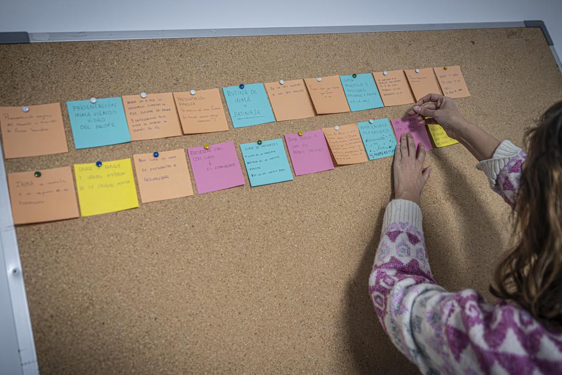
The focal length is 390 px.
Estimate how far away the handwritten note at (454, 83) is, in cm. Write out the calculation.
Edges: (446, 66), (457, 98)
True span ≈ 9.3 cm
Span in pixels = √((457 - 446)² + (98 - 66)²) = 34 px
Distance = focal length × true span / span in pixels = 390 × 9.3 / 34 = 106.7 cm
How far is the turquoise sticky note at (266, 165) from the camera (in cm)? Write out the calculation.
Edges: (244, 166), (288, 158)
True span ≈ 9.3 cm
Span in pixels = √((288 - 244)² + (166 - 158)²) = 45 px
Distance = focal length × true span / span in pixels = 390 × 9.3 / 45 = 80.6 cm
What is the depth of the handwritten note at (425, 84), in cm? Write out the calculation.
Edges: (406, 70), (417, 101)
True span ≈ 8.8 cm
Span in pixels = √((417 - 406)² + (101 - 70)²) = 33 px
Distance = focal length × true span / span in pixels = 390 × 8.8 / 33 = 104.0 cm
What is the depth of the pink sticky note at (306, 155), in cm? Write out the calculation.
Edges: (304, 132), (314, 173)
True span ≈ 9.4 cm
Span in pixels = √((314 - 304)² + (173 - 132)²) = 42 px
Distance = focal length × true span / span in pixels = 390 × 9.4 / 42 = 87.3 cm
